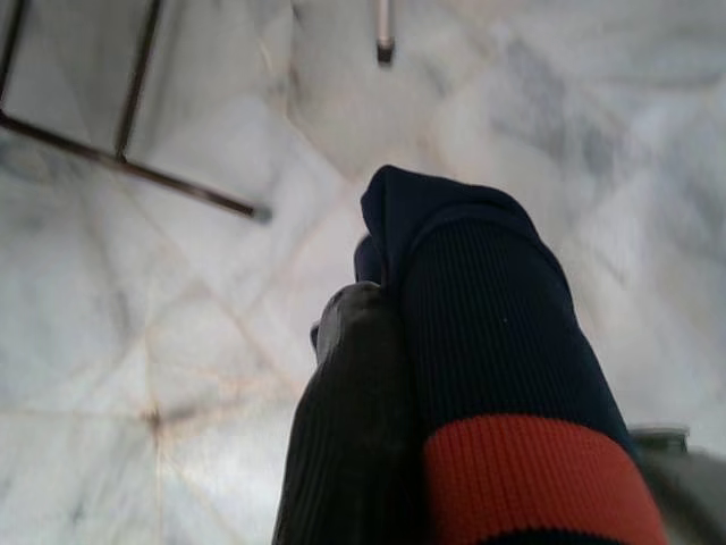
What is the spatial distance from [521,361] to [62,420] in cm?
92.9

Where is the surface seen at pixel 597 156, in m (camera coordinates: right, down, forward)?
(0.315, -0.155, 0.625)

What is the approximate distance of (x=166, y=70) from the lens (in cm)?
80.2

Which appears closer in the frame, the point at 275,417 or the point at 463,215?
the point at 463,215

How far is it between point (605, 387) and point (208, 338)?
2.352ft

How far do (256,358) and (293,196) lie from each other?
254 millimetres

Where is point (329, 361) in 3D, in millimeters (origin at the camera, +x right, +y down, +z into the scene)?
(-6, 13, 67)

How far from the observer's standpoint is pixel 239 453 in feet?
2.252

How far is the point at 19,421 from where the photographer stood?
799mm

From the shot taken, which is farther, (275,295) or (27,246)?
(27,246)

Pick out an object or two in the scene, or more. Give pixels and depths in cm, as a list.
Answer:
- navy-and-red garment [500, 374]: 6.0 cm

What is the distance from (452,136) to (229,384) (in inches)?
19.69

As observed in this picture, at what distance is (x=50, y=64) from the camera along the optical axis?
848 mm

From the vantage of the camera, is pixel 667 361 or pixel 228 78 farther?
pixel 228 78

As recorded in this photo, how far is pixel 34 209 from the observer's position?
32.93 inches

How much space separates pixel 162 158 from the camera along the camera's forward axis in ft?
2.572

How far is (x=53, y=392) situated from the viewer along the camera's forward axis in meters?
0.787

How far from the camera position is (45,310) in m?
0.809
